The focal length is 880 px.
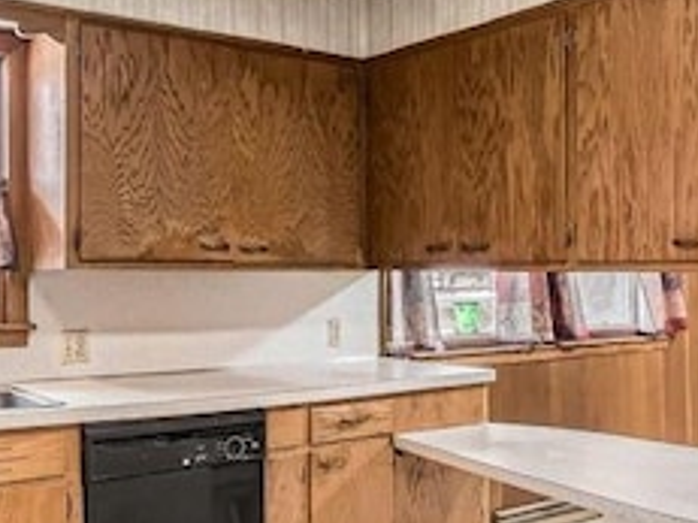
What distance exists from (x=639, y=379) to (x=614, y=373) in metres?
0.20

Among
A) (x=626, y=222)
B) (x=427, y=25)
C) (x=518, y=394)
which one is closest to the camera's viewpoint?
(x=626, y=222)

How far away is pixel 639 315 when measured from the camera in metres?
5.19

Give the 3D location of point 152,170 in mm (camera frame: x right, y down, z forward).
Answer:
(-705, -323, 3057)

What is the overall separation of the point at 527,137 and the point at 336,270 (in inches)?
38.0

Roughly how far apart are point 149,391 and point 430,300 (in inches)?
70.1

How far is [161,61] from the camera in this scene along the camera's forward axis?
3.11 m

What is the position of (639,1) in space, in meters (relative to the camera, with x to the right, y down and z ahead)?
(0.87, -0.81, 2.97)

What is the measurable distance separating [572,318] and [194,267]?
7.89 feet

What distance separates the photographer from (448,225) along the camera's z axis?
3538mm

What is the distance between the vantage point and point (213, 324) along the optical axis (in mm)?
3564

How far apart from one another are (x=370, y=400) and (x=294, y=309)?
0.78 metres

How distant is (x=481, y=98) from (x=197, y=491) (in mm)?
1780

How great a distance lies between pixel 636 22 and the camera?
9.77 feet

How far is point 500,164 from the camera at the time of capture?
338cm

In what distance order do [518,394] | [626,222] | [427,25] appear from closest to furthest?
[626,222] → [427,25] → [518,394]

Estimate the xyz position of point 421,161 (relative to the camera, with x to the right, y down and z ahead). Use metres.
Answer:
(0.26, -0.40, 3.63)

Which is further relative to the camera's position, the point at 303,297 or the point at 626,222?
the point at 303,297

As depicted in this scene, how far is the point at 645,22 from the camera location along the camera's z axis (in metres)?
2.96

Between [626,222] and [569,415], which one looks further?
[569,415]

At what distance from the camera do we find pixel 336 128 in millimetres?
3721

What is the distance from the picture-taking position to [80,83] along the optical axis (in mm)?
2891
